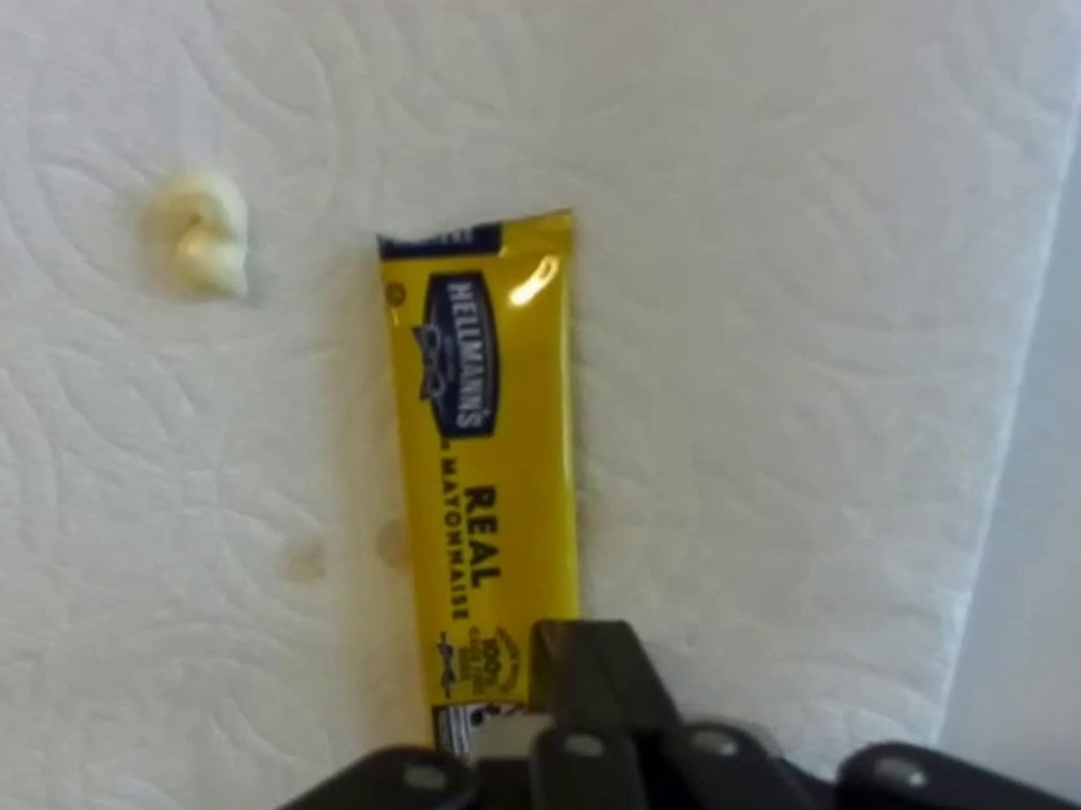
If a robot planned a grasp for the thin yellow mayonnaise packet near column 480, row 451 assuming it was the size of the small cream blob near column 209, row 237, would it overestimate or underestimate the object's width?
Underestimate

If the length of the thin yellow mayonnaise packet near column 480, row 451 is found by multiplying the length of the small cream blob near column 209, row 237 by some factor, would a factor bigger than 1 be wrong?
No

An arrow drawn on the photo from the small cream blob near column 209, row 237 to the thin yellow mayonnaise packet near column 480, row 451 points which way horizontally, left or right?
Right

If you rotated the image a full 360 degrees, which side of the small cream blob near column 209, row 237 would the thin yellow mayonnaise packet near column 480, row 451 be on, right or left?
Right

